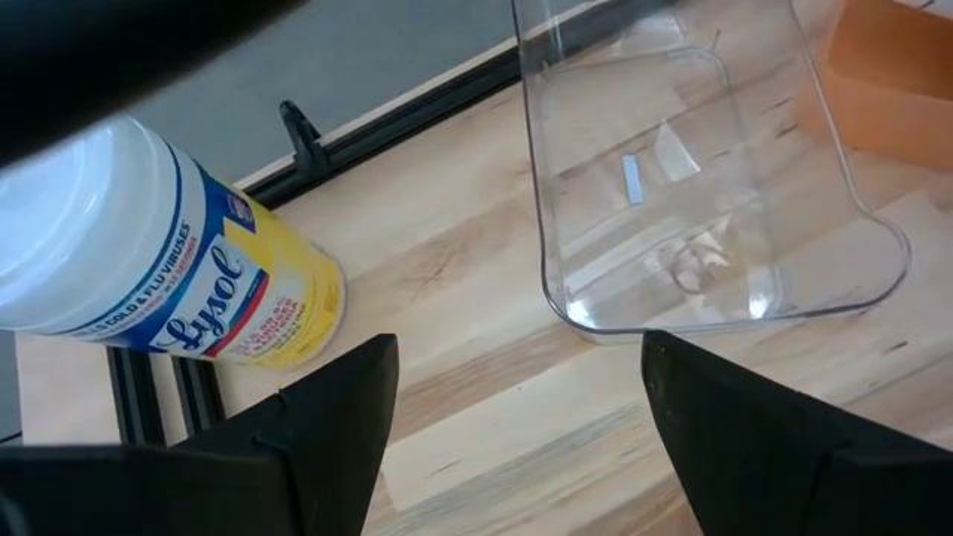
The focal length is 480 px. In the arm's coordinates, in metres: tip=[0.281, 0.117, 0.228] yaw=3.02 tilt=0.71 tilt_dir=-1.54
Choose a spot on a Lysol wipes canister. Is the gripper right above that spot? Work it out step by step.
Lysol wipes canister: pixel (166, 283)
Spot straight below the gripper: (543, 420)
Error right in the picture ~ -0.167 m
Error up in the picture ~ 0.053 m
Picture right, in the arm's axes = (cos(yaw), sin(yaw)) = (cos(3.02), sin(3.02)) = (-0.993, 0.121)
Picture up, in the arm's axes = (-sin(yaw), cos(yaw)) = (-0.121, -0.993)
Move = error right * picture right + error up * picture up = -0.167 * (-0.993, 0.121) + 0.053 * (-0.121, -0.993) = (0.159, -0.073) m
Target = tip + move = (0.281, 0.117) + (0.159, -0.073) = (0.440, 0.044) m
Length of the move = sqrt(0.159**2 + (-0.073)**2) = 0.175 m
Lined up (within 0.02 m)? 0.175 >= 0.02, so no
